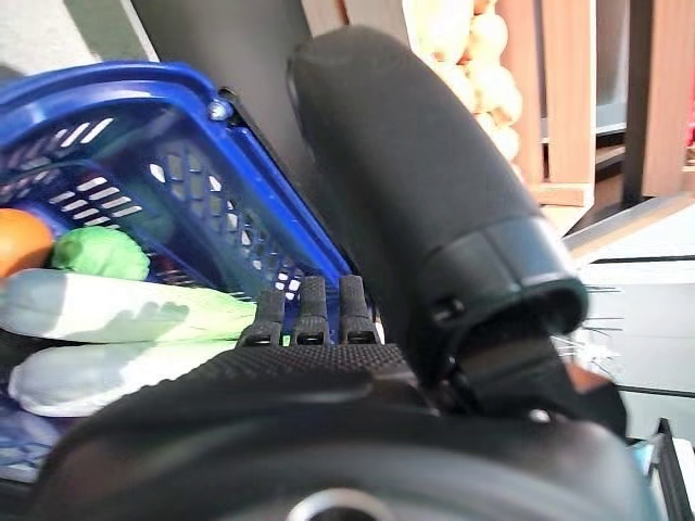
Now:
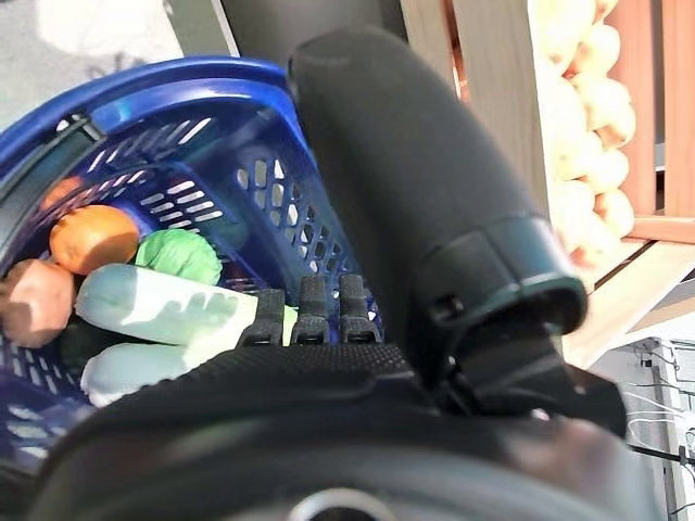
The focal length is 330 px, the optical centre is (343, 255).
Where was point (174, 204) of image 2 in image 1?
[87, 201]
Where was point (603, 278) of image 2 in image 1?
hidden
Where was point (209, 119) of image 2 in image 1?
[111, 119]
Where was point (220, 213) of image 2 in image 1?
[139, 207]
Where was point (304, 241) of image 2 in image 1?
[231, 230]
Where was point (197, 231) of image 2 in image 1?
[116, 227]
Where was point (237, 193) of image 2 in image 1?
[154, 187]
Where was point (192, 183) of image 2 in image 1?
[104, 180]
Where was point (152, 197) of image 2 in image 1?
[61, 195]
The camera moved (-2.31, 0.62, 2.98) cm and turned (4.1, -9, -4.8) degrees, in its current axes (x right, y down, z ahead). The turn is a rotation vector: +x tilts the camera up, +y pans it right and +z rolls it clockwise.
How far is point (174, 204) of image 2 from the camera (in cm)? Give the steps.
In image 1: (87, 201)
Lens distortion: small
Corrected for the turn = (87, 201) rotated by (-4.1, 9, 4.8) degrees = (167, 212)
Parallax in y = 212 - 204 = 8 px, too small to triangulate
Depth by eye ≈ 38.8 cm
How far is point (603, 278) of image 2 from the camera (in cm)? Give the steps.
In image 1: hidden, so can't triangulate
Depth by eye ≈ 41.8 cm
